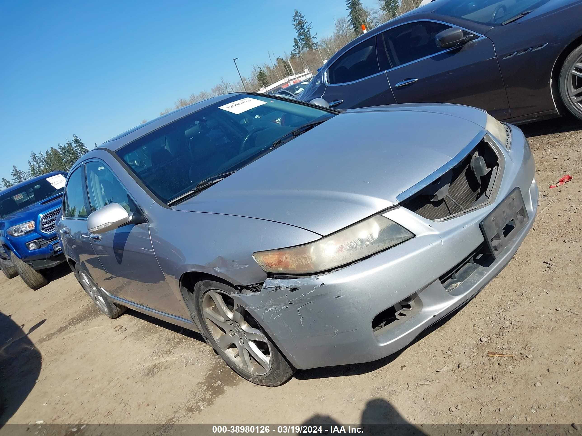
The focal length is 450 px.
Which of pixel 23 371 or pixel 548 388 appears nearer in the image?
pixel 548 388

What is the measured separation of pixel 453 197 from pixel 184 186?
5.30 feet

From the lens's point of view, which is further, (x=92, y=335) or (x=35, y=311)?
(x=35, y=311)

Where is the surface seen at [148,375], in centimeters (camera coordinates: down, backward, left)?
(120, -344, 108)

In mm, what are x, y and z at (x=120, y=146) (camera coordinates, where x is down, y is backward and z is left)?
(-540, -3387, 1280)

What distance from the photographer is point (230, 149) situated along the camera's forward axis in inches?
125

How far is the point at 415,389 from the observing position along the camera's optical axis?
220cm

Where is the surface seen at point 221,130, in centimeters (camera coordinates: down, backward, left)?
(-66, -339, 52)

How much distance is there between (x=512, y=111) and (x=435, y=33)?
1170mm

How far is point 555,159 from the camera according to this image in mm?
3965

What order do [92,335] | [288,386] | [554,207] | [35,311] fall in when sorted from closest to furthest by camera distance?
[288,386]
[554,207]
[92,335]
[35,311]

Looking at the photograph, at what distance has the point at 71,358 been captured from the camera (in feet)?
14.2

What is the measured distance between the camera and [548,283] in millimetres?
2537

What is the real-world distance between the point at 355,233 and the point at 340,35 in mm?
77543

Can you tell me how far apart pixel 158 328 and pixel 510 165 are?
10.9 ft

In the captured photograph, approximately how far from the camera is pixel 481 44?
14.4 feet

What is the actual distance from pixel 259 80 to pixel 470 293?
71983mm

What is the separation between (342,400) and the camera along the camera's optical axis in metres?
2.31

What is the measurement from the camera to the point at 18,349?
16.7 ft

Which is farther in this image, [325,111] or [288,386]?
[325,111]

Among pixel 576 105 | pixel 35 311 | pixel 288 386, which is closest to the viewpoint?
pixel 288 386

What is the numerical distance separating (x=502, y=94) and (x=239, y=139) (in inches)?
107

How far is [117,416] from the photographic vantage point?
3041mm
